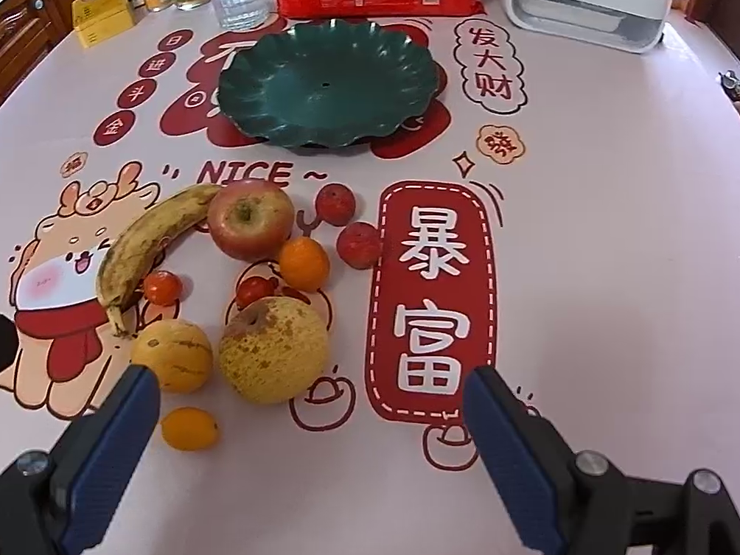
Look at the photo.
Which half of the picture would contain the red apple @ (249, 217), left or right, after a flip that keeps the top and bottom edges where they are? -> right
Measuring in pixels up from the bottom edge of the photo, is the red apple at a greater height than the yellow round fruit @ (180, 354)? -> yes
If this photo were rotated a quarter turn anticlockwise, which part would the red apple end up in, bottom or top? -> bottom
